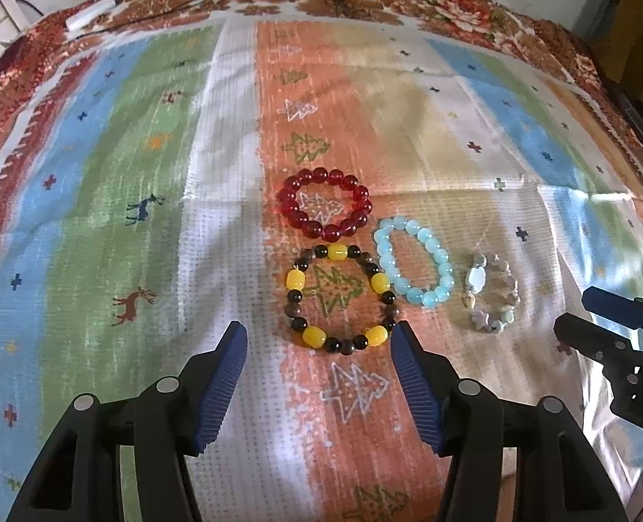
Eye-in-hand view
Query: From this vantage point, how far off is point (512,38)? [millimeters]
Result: 562 mm
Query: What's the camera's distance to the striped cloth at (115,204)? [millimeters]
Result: 210 mm
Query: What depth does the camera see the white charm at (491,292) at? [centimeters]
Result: 21.6 cm
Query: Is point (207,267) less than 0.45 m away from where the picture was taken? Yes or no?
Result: Yes
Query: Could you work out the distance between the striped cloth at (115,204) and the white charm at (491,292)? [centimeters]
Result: 31.7 cm
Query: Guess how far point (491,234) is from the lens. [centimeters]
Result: 24.0 cm
